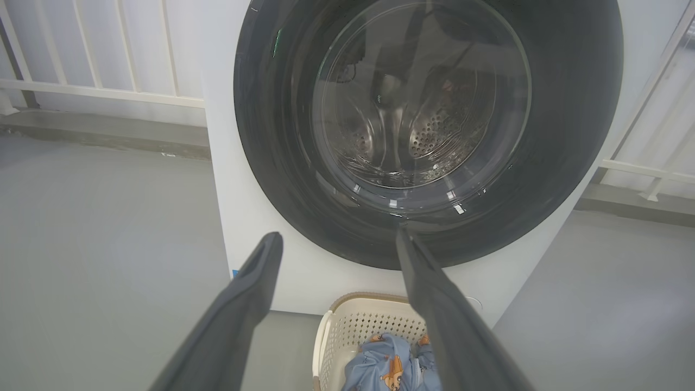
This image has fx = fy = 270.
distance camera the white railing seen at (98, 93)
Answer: It's about 107 cm away.
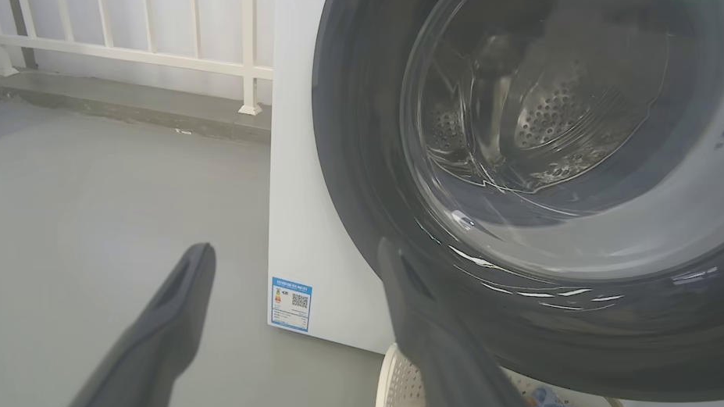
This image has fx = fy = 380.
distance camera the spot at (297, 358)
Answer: It's about 62 cm away.
